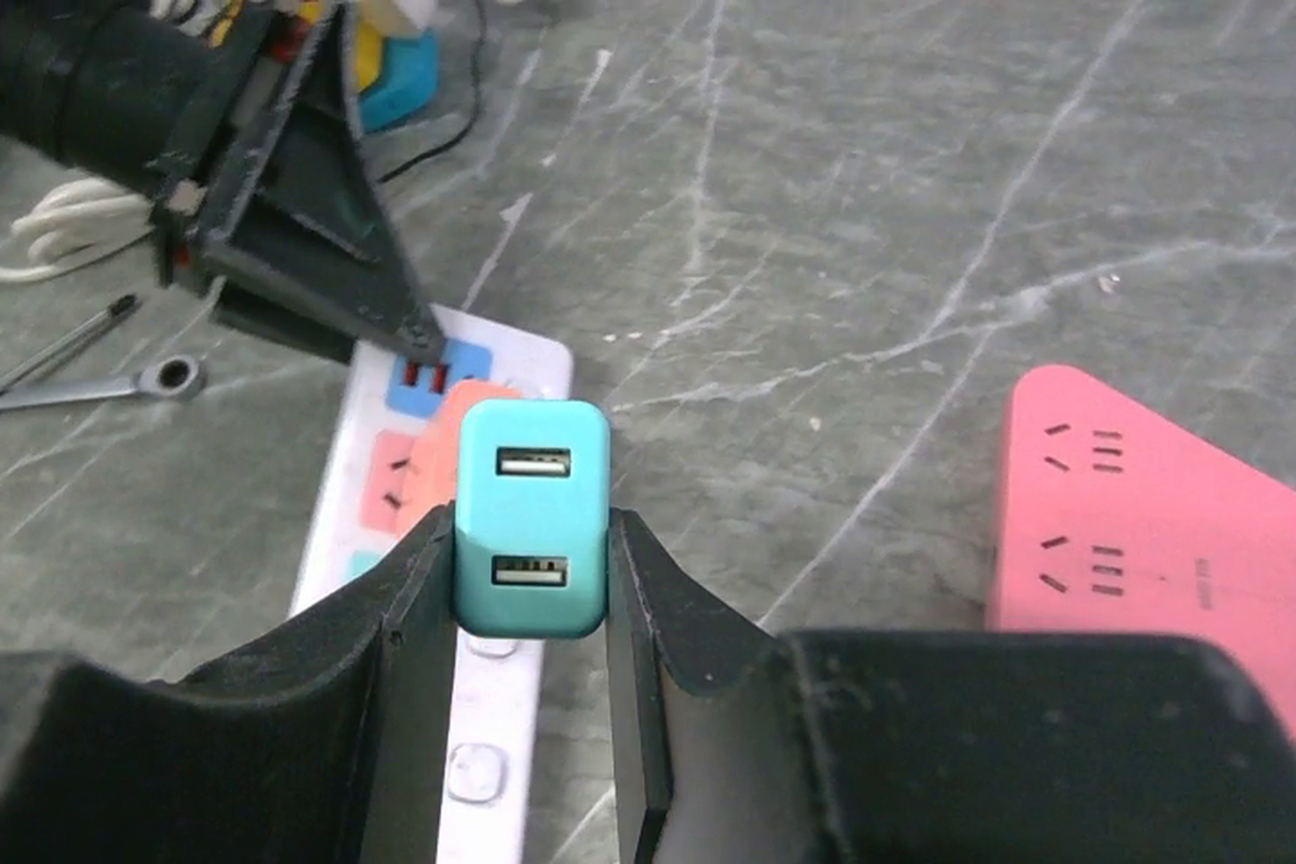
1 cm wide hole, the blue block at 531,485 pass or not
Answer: No.
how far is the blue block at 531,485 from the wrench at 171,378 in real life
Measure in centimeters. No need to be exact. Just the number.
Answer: 29
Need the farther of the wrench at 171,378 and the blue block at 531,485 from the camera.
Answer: wrench
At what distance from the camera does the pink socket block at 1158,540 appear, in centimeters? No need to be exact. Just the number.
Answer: 24
